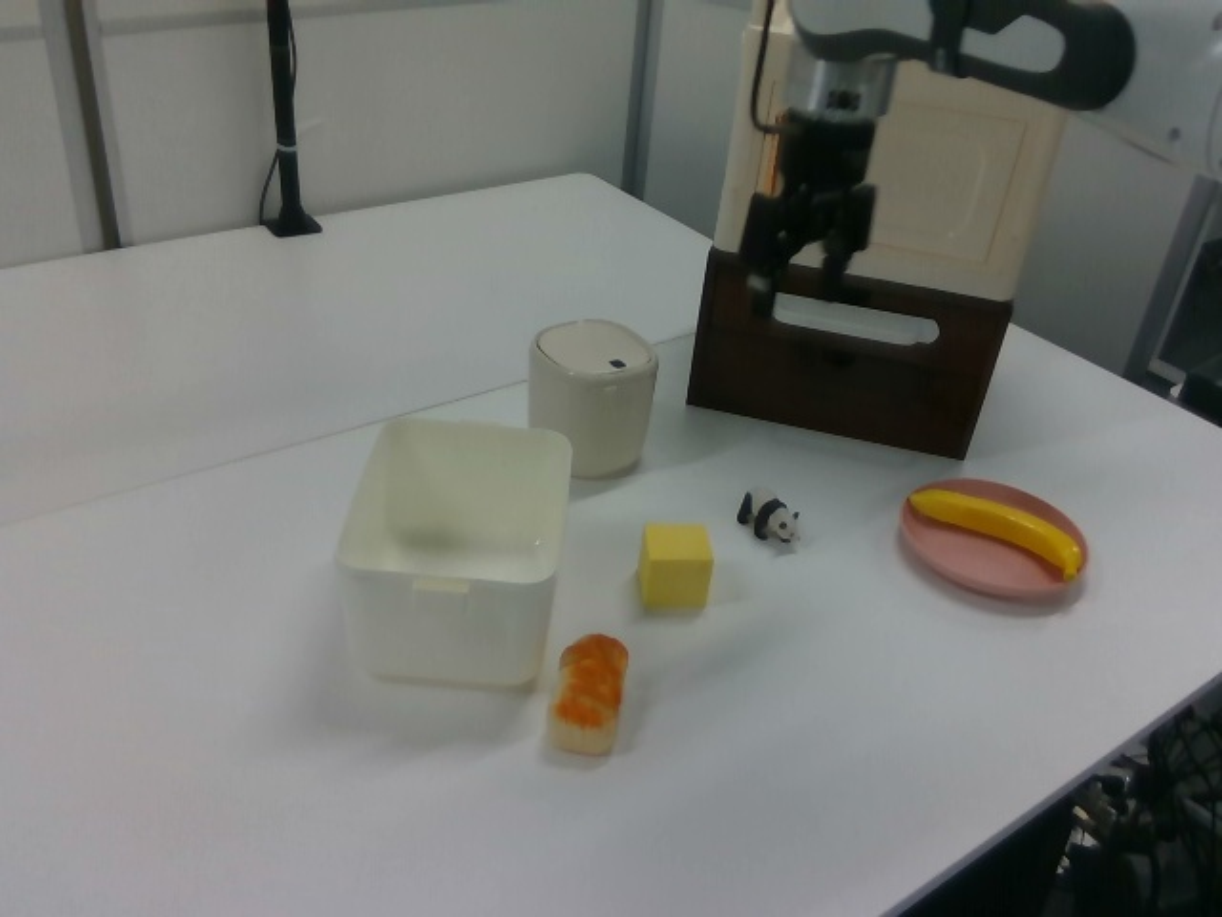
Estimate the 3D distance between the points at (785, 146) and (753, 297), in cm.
12.5
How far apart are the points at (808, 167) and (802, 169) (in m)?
0.005
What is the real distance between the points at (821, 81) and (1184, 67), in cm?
31.0
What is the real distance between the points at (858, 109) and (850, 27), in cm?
14.8
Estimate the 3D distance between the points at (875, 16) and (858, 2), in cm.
1.5
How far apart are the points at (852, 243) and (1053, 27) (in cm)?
37.0
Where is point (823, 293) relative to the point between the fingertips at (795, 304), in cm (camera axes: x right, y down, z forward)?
3.0, -1.4, 2.7
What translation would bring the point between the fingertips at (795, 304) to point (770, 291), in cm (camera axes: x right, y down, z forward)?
-2.8, -0.5, -4.7
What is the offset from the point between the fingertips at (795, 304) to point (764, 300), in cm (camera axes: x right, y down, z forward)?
-3.3, 0.3, -4.4
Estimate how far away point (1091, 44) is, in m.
0.661
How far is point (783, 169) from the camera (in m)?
0.958
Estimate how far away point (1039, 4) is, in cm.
67.7
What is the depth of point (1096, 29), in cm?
65.9
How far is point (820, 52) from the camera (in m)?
0.804
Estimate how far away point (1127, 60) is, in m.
0.658
